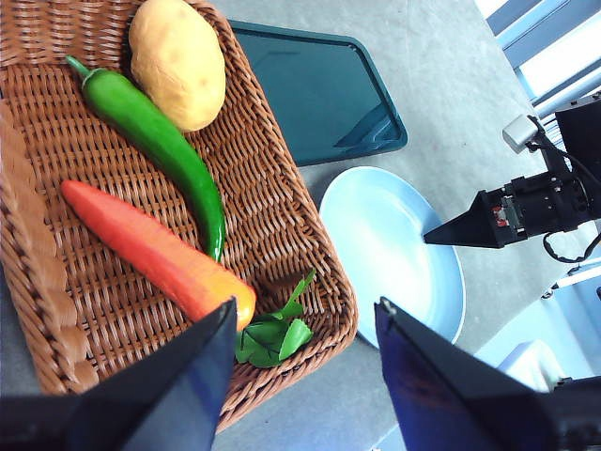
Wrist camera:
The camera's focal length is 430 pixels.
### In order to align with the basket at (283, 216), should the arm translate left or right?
I'm going with left.

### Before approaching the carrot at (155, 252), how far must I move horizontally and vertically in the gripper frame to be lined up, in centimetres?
Move 9.4cm left and 3.5cm down.

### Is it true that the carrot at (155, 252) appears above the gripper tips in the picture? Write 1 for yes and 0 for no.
1.

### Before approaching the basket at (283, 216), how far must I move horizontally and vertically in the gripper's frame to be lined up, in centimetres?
Move 2.0cm left and 3.7cm down.

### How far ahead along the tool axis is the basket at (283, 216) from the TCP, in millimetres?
205mm or so.

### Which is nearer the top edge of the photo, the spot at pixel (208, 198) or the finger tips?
The spot at pixel (208, 198) is nearer the top of the photo than the finger tips.

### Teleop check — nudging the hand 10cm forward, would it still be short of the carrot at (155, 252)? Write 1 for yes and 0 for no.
1

